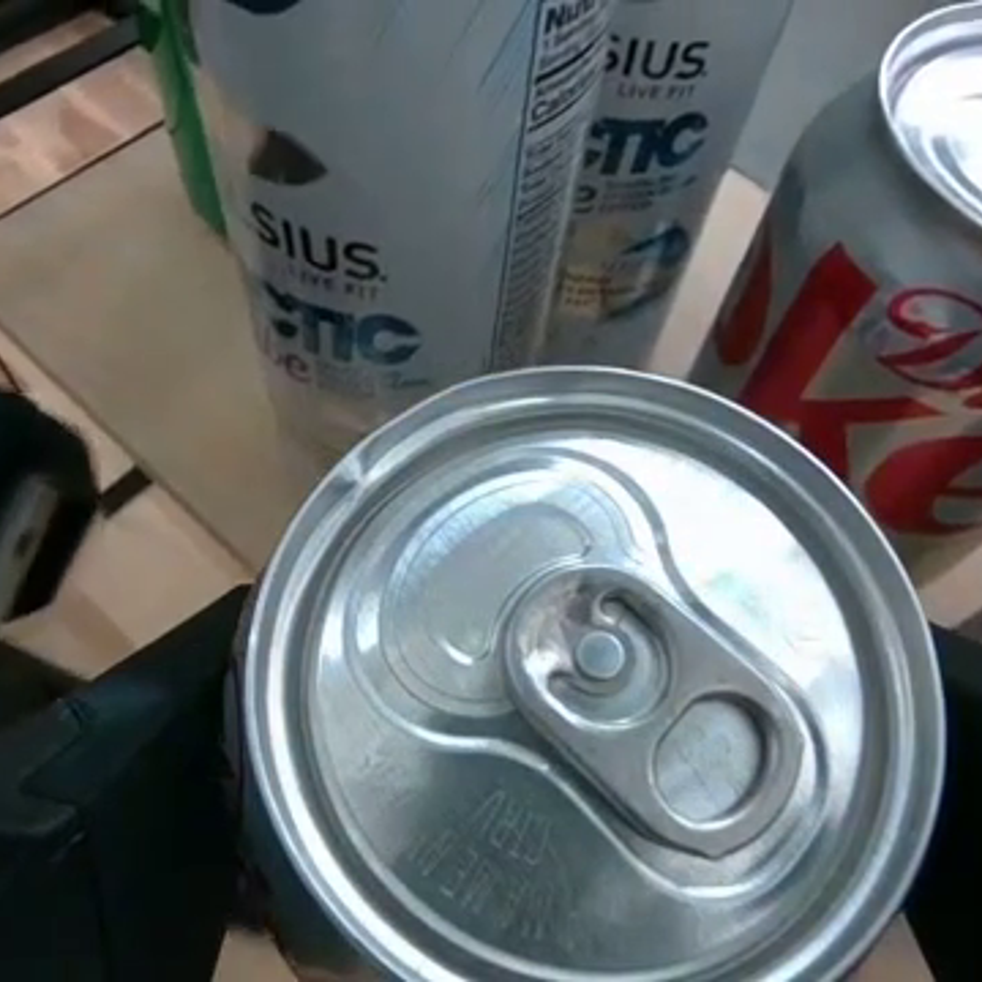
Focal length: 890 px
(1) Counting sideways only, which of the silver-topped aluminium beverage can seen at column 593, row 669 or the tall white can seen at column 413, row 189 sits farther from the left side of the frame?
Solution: the silver-topped aluminium beverage can
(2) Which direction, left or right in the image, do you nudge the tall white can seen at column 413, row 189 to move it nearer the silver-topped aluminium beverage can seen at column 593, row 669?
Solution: right
